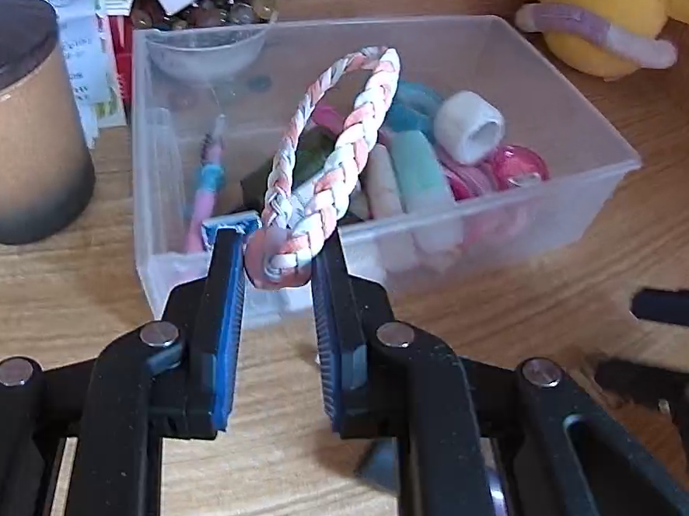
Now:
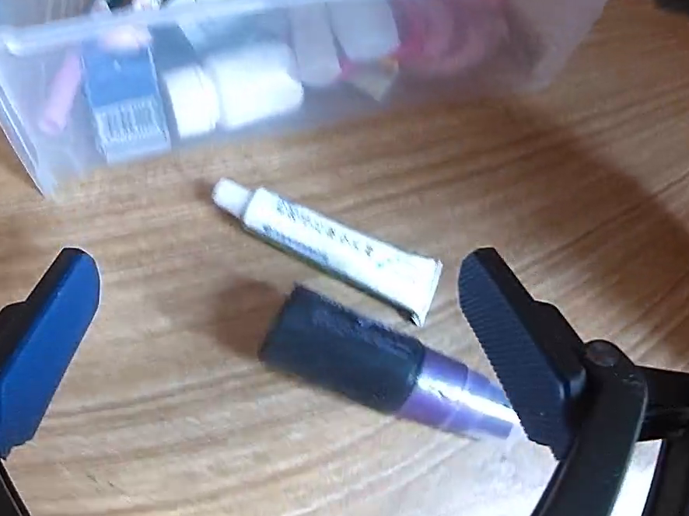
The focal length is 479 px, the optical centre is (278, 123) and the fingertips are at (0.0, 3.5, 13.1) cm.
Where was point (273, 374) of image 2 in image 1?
[364, 487]
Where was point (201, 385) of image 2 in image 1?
[309, 498]
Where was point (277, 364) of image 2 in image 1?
[367, 480]
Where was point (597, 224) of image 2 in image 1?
[613, 354]
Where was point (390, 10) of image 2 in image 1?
[460, 220]
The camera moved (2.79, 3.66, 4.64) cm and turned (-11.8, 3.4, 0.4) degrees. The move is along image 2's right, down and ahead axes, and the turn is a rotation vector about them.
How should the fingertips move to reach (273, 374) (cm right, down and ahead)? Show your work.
Match in image 1: (364, 487)
Lens distortion: too large to triangulate
Estimated depth: about 13.6 cm
Right of the camera: about -0.2 cm
Down from the camera: about 7.9 cm
Offset = (right, down, depth) - fingertips = (-0.2, 7.9, 13.6) - (0.0, 3.5, 13.1) = (-0.2, 4.4, 0.5) cm
Between the fingers? no
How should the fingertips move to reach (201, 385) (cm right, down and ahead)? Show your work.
Match in image 1: (309, 498)
Lens distortion: too large to triangulate
Estimated depth: about 13.1 cm
Right of the camera: about -2.4 cm
Down from the camera: about 8.1 cm
Offset = (right, down, depth) - fingertips = (-2.4, 8.1, 13.1) - (0.0, 3.5, 13.1) = (-2.4, 4.6, 0.0) cm
Between the fingers? no
